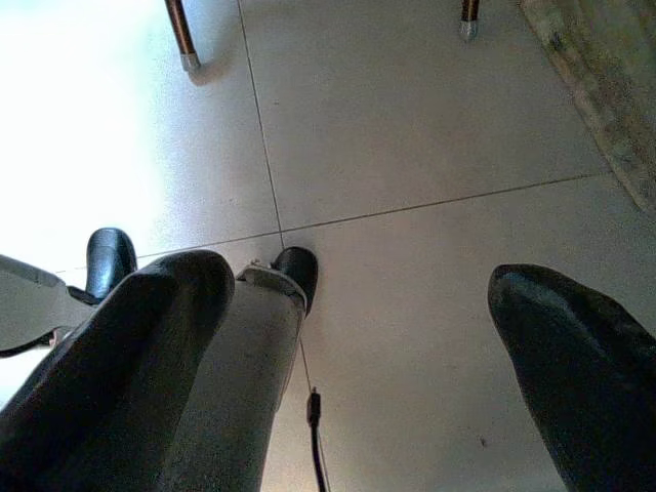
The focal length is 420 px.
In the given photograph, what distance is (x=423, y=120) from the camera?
24.28 inches

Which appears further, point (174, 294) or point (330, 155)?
point (330, 155)

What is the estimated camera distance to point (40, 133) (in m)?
0.624

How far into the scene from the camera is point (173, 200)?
0.615 meters

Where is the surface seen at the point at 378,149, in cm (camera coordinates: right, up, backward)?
(7.5, 13.7, -61.7)

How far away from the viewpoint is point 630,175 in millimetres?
619

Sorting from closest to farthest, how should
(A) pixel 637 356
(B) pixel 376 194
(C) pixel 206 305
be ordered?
1. (A) pixel 637 356
2. (C) pixel 206 305
3. (B) pixel 376 194

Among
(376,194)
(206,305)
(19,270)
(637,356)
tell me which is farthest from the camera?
(376,194)

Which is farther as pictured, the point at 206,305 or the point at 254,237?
the point at 254,237

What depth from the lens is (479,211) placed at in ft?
2.010

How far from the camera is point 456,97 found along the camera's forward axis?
0.618 meters

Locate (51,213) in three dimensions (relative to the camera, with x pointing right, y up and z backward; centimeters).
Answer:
(-41.2, 4.1, -61.7)

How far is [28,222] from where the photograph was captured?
616 millimetres

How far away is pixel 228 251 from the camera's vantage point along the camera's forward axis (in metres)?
0.620

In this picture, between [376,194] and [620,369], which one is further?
[376,194]

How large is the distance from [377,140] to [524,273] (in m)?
0.552

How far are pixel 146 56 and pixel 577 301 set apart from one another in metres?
0.697

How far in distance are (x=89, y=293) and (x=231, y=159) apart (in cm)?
26.9

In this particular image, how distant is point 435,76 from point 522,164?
0.606 ft

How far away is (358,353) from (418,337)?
92 millimetres

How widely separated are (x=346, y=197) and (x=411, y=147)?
0.122 meters

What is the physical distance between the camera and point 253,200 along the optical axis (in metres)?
0.615

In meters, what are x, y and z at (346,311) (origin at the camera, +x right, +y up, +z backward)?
(0.028, -0.103, -0.614)
